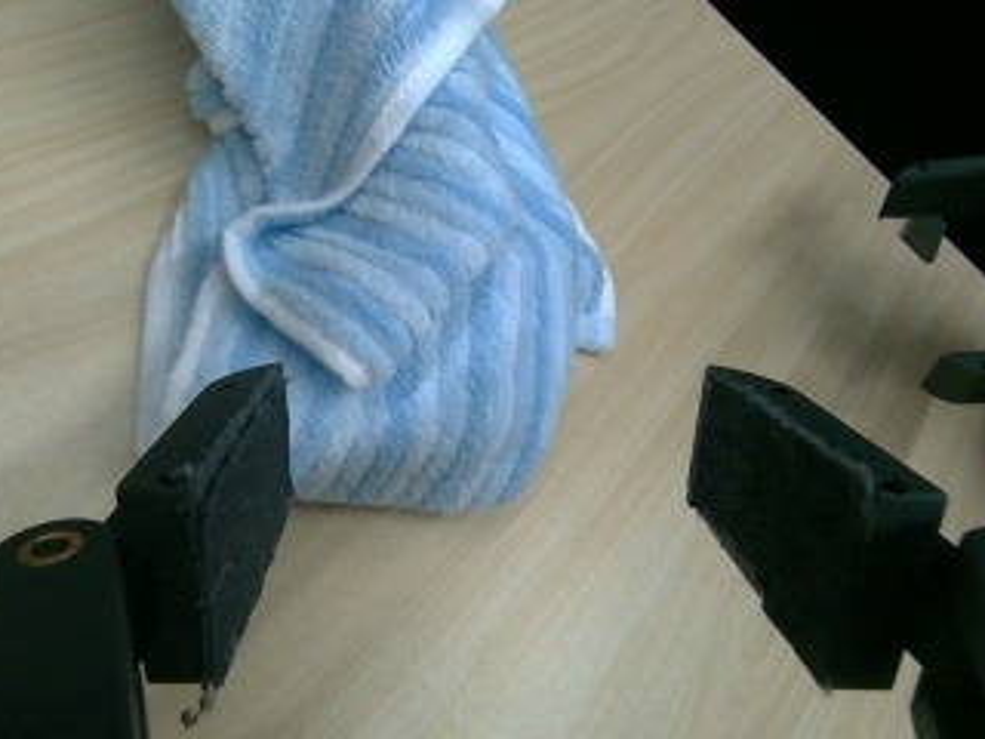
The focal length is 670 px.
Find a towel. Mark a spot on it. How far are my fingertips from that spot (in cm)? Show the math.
Where the fingertips would meet: pixel (491, 414), depth: about 11.4 cm
Towel: pixel (377, 260), depth: about 14.5 cm
Ahead = object depth - fingertip depth = 14.5 - 11.4 = 3.1 cm
Right of the fingertips: about -2.2 cm
Down from the fingertips: about -3.1 cm
Total distance = sqrt(ahead^2 + right^2 + down^2) = sqrt(3.1^2 + (-2.2)^2 + (-3.1)^2) = 4.9 cm
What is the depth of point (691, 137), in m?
0.327
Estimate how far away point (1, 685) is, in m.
0.050
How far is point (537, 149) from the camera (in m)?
0.196
